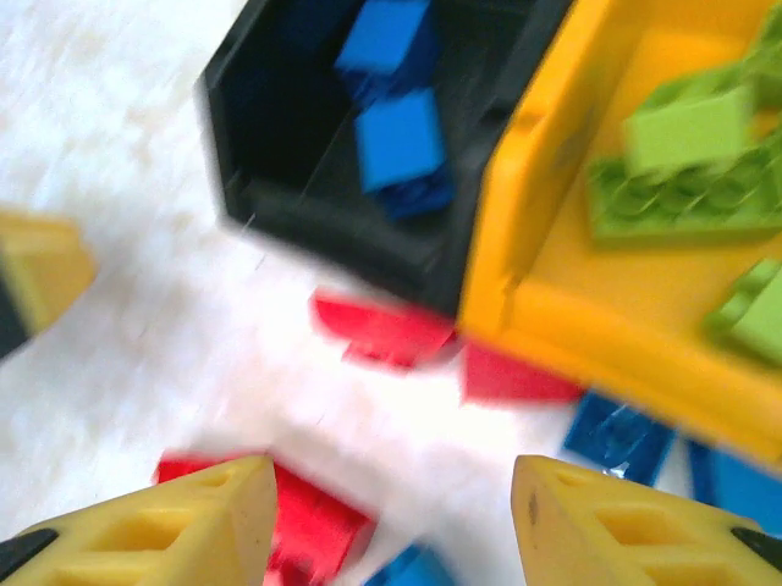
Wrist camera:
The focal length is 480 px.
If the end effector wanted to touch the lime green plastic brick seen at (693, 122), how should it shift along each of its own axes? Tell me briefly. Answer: Shift 0.095 m right, 0.057 m up and 0.090 m forward.
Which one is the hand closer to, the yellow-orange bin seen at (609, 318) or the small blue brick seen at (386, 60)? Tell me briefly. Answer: The nearer one: the yellow-orange bin.
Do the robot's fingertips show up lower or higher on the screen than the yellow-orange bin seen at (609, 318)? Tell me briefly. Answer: The robot's fingertips are lower in the picture.
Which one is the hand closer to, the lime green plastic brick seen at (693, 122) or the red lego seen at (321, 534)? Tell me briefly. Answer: The nearer one: the red lego.
